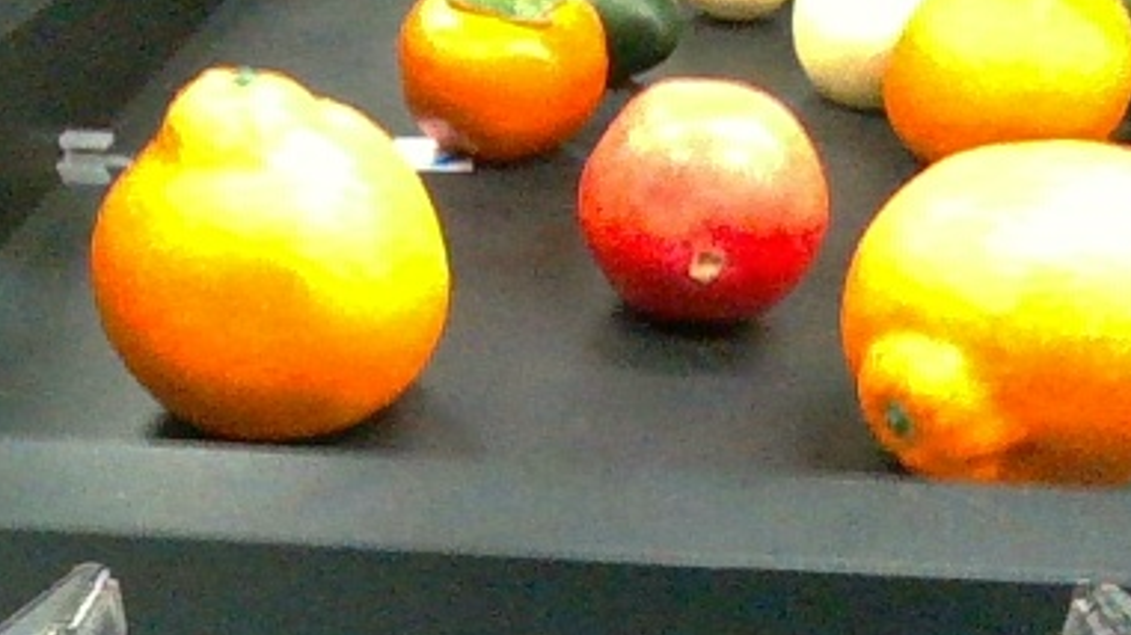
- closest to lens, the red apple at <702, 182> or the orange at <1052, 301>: The orange
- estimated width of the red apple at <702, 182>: 73 millimeters
